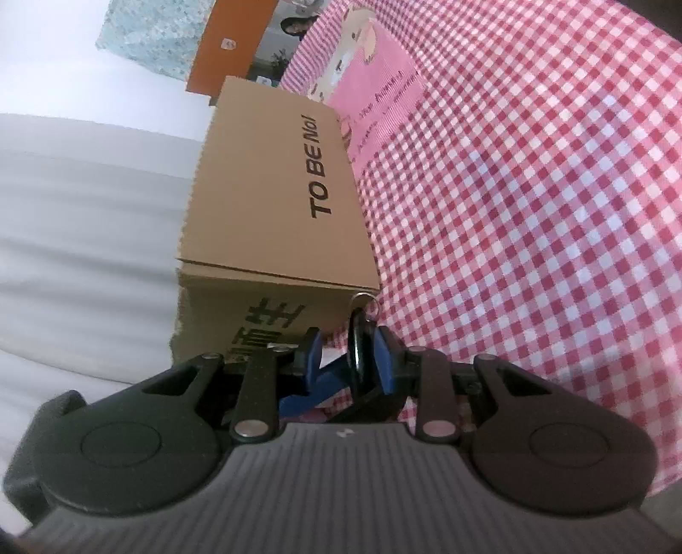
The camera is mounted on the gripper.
Report the depth value at the surface at <132, 137>. 126.4 centimetres
Which is at a greater distance from the camera, the surface at <131, 106> or the surface at <500, 387>? the surface at <131, 106>
What distance is there between the surface at <131, 106> and the surface at <176, 123>? 33.0 centimetres
Between the surface at <147, 306> and the surface at <384, 24>, how far is it? 139.8 centimetres
Of the surface at <147, 306> and the surface at <176, 123>, which has the smaller depth? the surface at <147, 306>
Now find how far the surface at <132, 137> is from the surface at <500, 387>. 181.9 centimetres
How far does the surface at <384, 24> lie from the point of view of this shot? 20.2 centimetres
